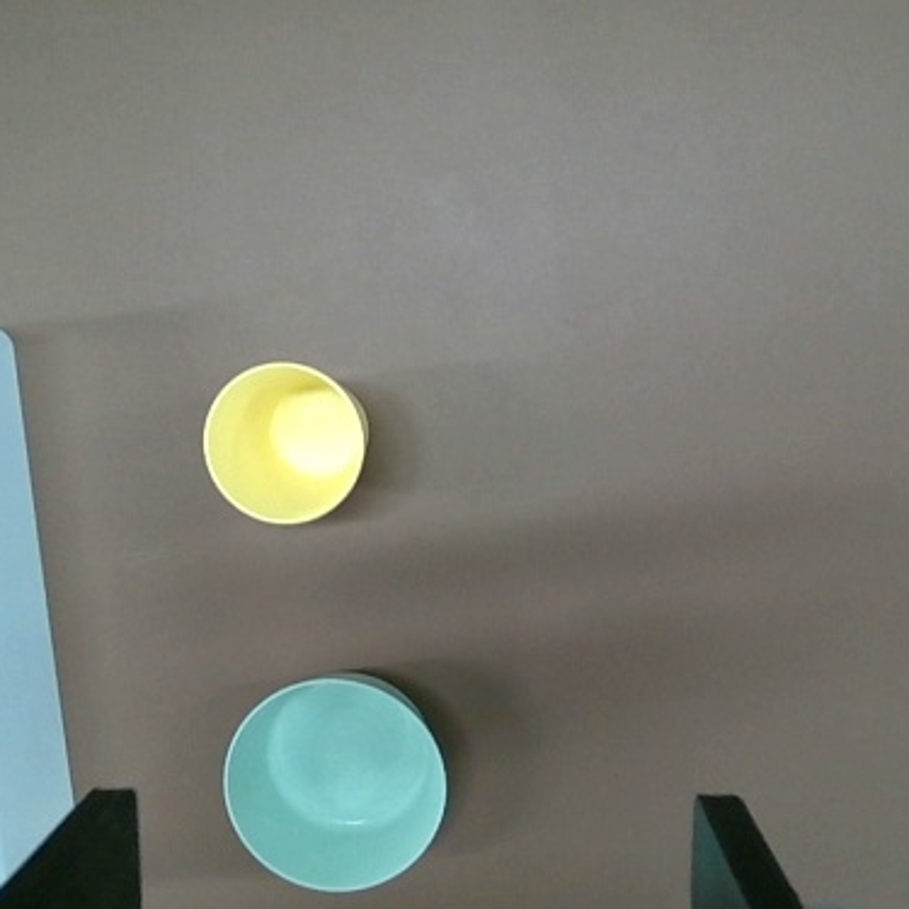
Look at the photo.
Prompt: Shifting the gripper to the camera's right: is that moving closer to the yellow cup?
Response: No.

Prompt: If the camera panned right, would the yellow cup's distance from the centre of the view grow?
Response: Yes.

